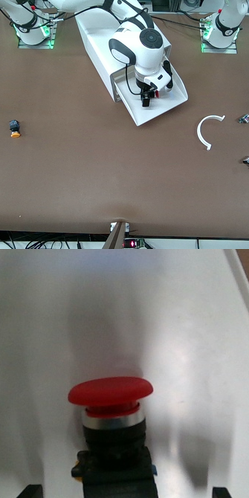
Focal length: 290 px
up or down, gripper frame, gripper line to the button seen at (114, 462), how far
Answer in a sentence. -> According to the wrist camera, the button seen at (114, 462) sits relative to the claw's center line at 0.031 meters up.
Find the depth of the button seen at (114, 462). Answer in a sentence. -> The image puts the button seen at (114, 462) at a depth of 0.129 meters.
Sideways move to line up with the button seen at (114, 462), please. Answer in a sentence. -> The off-center distance of the button seen at (114, 462) from the gripper centerline is 0.005 meters to the left.
